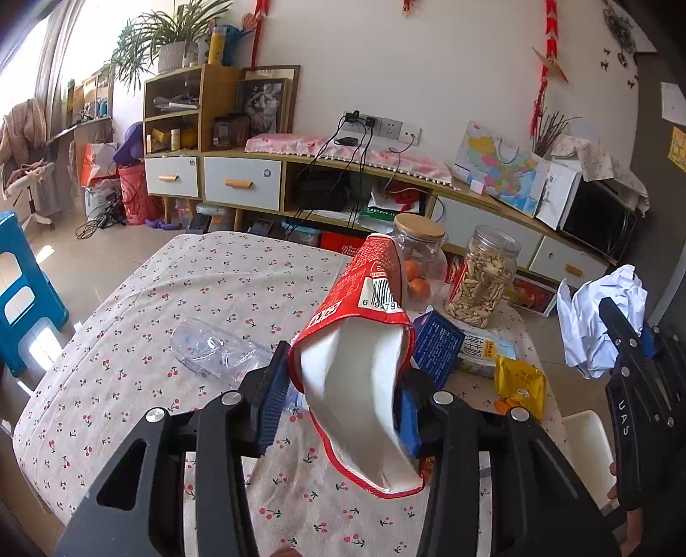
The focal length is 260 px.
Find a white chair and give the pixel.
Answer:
(588, 436)

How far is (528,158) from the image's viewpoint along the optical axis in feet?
2.651

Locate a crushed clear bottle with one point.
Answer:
(214, 351)

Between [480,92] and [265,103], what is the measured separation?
37.09 inches

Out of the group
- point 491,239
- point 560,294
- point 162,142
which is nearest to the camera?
point 560,294

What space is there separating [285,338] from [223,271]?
0.184m

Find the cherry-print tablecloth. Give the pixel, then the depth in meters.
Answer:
(171, 291), 0.362 meters

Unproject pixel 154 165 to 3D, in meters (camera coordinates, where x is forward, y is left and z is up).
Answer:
(0.927, 0.858, 0.555)

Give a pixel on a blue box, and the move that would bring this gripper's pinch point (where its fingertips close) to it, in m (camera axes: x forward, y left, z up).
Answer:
[435,342], offset (0.145, -0.109, -0.031)

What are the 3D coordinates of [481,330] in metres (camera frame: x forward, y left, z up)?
(0.392, -0.240, -0.078)

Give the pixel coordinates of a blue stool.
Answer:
[21,291]

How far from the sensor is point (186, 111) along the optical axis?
772 millimetres

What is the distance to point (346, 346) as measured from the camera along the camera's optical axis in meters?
0.096

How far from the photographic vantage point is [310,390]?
0.096 meters

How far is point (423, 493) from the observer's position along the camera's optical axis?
18.7 centimetres

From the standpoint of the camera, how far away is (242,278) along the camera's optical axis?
16.02 inches

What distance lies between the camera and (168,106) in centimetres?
76.8

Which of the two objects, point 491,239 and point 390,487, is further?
point 491,239

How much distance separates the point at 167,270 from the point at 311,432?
14.65 inches

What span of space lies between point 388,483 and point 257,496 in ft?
0.551

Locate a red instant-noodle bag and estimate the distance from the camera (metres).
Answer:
[360, 342], 0.095 metres

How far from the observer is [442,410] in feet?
0.226
